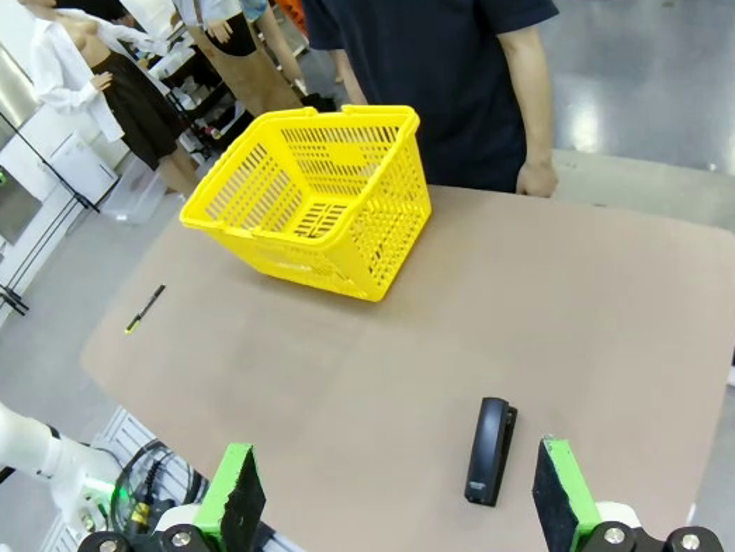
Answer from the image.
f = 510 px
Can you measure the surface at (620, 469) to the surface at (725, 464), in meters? Around 0.956 m.
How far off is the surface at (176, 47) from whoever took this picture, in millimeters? Roughly 2879 mm.
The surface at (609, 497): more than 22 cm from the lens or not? Yes.
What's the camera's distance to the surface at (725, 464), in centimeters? I'd estimate 106.7 cm.
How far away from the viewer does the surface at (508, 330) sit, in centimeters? That's 63.7 cm.
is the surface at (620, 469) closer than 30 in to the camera Yes.
